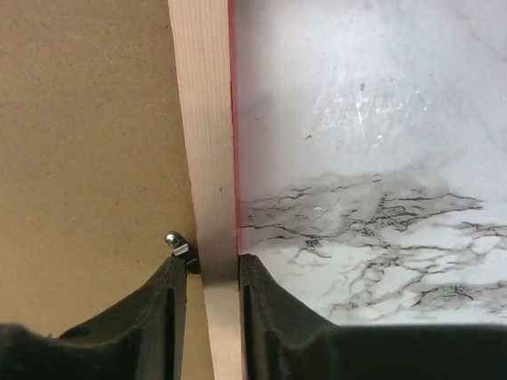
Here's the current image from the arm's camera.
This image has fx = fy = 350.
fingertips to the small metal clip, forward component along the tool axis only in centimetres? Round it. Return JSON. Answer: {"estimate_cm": 1}
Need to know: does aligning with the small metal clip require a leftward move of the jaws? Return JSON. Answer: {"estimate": true}
